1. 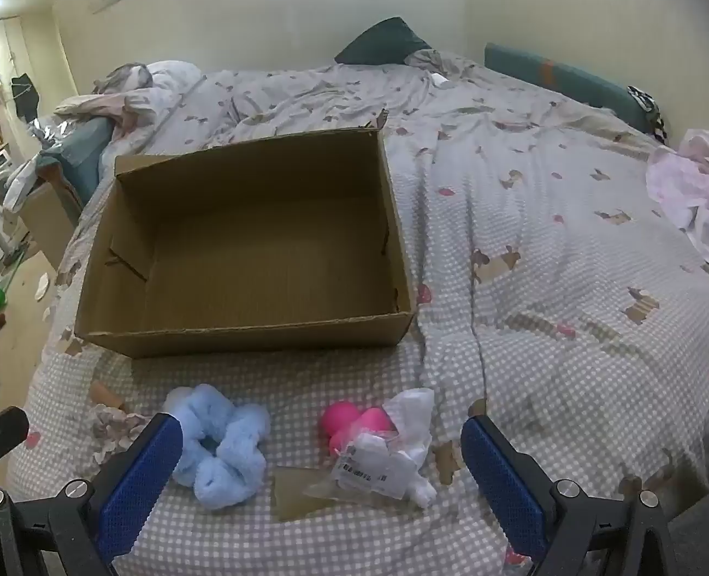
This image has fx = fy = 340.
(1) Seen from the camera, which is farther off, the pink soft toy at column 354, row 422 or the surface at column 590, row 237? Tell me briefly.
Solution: Looks like the surface at column 590, row 237.
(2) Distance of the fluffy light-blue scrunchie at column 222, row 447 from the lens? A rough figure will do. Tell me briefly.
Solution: Roughly 20 cm.
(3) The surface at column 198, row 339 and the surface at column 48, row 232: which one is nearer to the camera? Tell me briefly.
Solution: The surface at column 198, row 339 is in front.
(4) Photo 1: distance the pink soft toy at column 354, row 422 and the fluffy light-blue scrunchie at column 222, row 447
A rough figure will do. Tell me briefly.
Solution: I get 9 cm.
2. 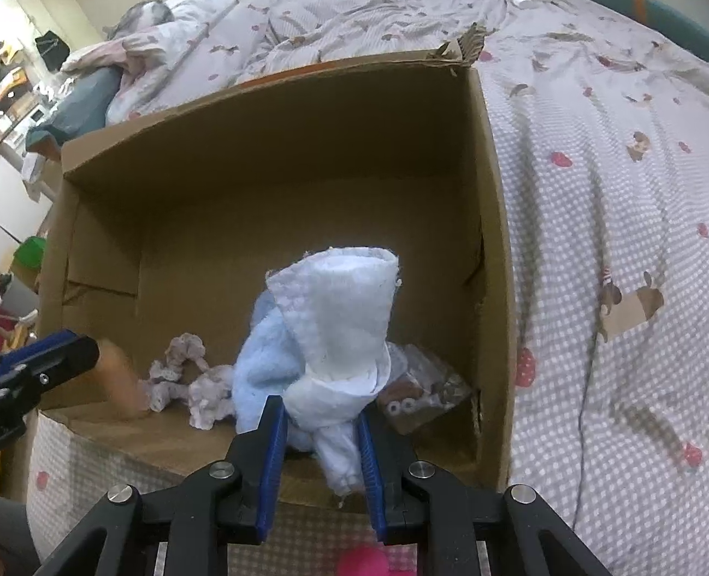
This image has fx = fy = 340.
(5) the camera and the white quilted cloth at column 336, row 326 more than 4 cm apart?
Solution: Yes
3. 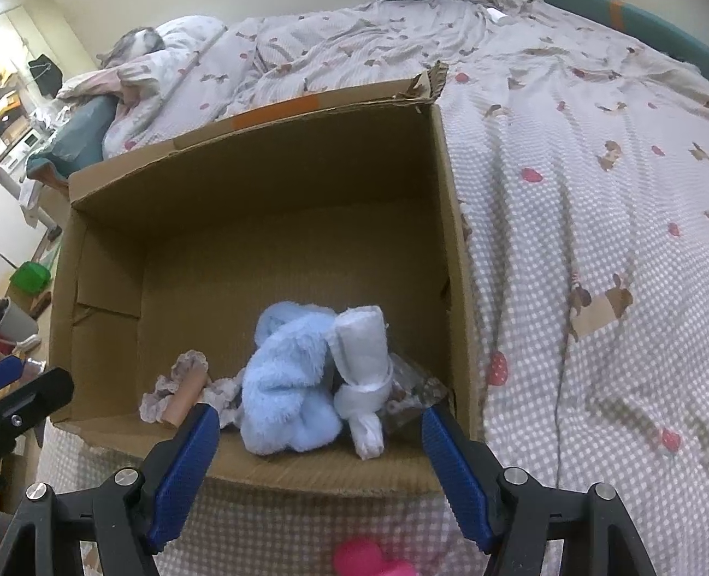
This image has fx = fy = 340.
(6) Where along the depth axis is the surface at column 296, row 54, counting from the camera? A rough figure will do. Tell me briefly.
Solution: Approximately 78 cm.
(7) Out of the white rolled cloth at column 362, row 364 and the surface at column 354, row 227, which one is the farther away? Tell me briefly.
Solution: The surface at column 354, row 227, by depth.
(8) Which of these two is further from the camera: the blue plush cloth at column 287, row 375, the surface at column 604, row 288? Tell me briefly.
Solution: Looks like the surface at column 604, row 288.
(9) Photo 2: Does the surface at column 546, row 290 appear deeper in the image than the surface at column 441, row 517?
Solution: Yes
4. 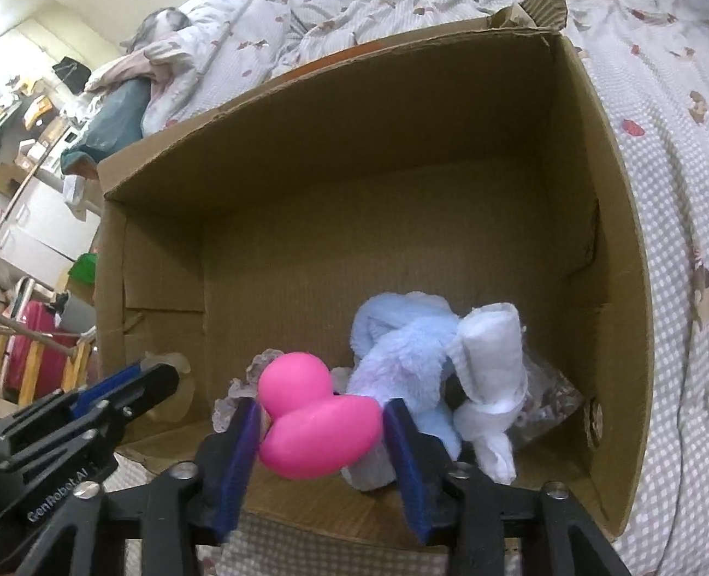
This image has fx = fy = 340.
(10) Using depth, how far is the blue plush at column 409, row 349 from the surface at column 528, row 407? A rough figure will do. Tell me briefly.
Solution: ~8 cm
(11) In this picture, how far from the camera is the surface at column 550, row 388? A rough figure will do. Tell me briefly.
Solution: I'd estimate 15 cm.
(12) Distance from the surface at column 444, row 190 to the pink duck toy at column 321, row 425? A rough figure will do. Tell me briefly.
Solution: Estimated: 16 cm.
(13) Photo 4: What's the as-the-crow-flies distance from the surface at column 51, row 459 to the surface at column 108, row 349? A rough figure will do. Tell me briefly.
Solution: Close to 12 cm.
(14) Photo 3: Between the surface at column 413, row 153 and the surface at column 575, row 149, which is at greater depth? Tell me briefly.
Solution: The surface at column 575, row 149 is further.
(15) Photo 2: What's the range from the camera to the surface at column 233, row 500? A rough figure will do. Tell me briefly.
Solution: It's roughly 6 cm from the lens.
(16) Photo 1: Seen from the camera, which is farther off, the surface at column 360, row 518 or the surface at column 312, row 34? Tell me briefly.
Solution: The surface at column 312, row 34 is more distant.
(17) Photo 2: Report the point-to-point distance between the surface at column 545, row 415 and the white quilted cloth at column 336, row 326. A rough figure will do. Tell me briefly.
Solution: Approximately 16 cm.
